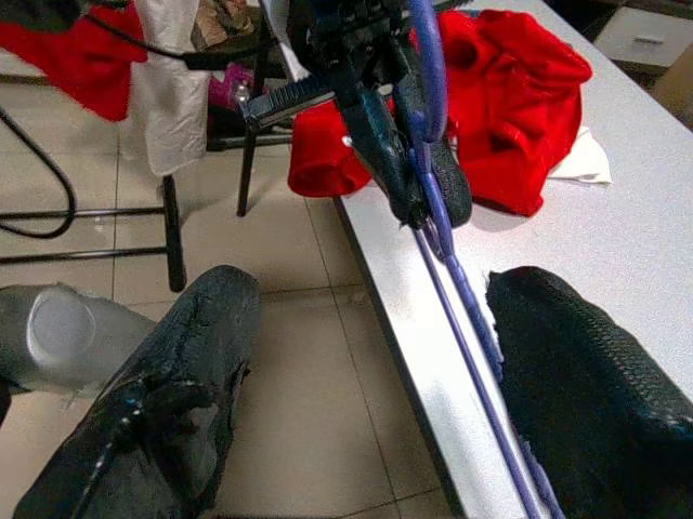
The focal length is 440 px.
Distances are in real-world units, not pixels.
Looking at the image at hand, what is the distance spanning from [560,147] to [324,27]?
0.42 meters

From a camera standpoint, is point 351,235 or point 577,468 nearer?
point 577,468

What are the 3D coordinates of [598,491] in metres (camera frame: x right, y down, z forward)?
(0.037, 0.035, 0.063)

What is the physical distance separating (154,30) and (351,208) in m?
0.56

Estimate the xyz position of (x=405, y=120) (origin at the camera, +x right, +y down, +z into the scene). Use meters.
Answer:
(0.022, -0.047, 0.153)

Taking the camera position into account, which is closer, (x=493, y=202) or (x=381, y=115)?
(x=381, y=115)

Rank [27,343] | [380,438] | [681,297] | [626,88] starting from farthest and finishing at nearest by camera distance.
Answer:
[380,438]
[626,88]
[681,297]
[27,343]

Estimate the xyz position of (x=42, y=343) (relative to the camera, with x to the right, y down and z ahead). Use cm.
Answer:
(-24.8, 7.4, 36.3)

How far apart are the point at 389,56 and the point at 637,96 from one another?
0.82m

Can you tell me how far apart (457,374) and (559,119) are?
323 mm

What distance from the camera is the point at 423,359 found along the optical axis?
1.078 feet

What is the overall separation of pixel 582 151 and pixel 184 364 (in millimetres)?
614

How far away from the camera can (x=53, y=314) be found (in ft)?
1.22

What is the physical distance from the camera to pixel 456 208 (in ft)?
0.48

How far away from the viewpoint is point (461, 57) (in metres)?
0.49

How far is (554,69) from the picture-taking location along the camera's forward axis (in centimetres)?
46.8

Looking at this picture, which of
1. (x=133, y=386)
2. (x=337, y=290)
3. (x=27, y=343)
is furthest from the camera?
(x=337, y=290)

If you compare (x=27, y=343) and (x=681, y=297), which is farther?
(x=681, y=297)

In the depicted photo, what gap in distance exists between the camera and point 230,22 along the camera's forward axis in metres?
0.74

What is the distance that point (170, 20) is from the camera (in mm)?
724

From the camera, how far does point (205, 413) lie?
0.224 ft

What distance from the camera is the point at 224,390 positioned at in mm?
76

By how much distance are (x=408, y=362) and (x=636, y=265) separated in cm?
30.9
